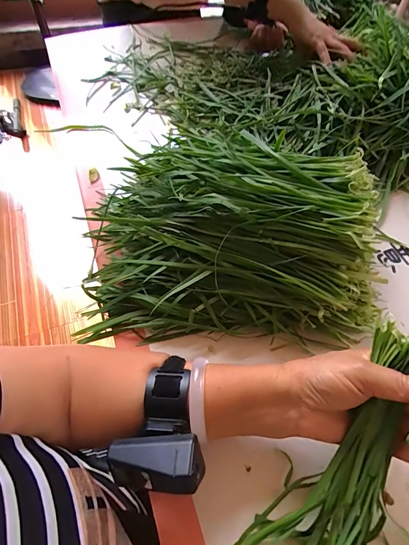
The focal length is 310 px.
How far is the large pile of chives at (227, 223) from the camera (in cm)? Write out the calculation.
Endpoints: (90, 237), (377, 237)
Actual span ≈ 32.6 cm
Apparent span = 377 − 90 = 287 px
Distance from the camera = focal length × actual span / apparent span = 310 × 32.6 / 287 = 35.2 cm
